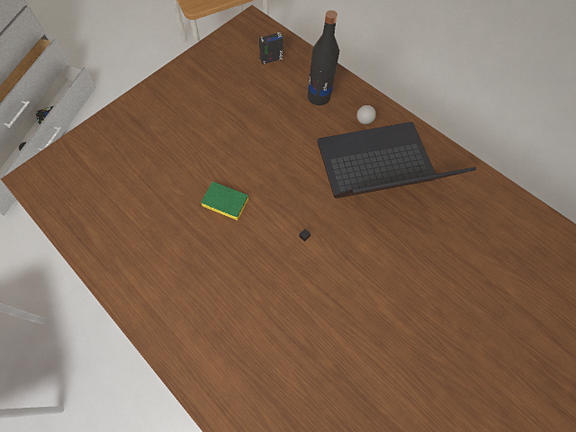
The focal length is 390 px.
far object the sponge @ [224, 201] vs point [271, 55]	Point [271, 55].
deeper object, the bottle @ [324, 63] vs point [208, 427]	The bottle @ [324, 63].
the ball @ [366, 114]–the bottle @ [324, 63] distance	0.201m.
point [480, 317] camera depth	0.998m.
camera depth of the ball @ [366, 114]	1.187m.
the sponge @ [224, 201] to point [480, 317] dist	0.718m.
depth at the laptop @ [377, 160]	1.165m.
